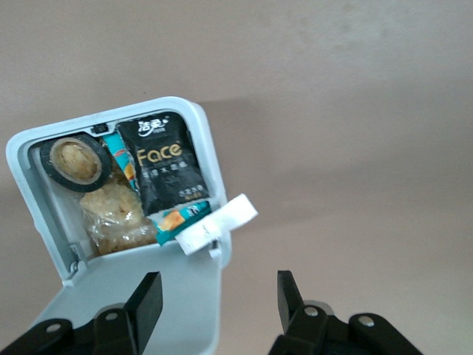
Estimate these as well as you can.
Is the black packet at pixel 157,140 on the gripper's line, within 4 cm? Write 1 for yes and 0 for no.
0
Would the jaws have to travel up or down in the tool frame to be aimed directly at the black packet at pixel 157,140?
up
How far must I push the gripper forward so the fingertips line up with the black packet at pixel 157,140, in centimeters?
4.8
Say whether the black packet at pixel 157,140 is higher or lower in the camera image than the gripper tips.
higher
